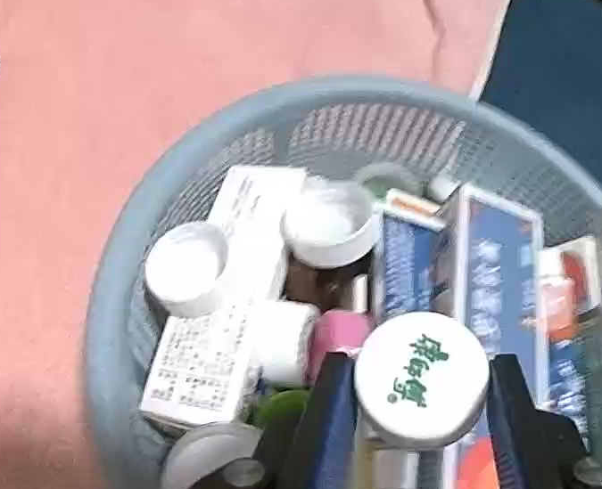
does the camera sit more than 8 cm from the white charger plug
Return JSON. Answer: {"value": null}
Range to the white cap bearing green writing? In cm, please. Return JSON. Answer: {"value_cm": 11.1}
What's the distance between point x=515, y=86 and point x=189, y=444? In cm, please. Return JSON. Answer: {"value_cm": 37.6}
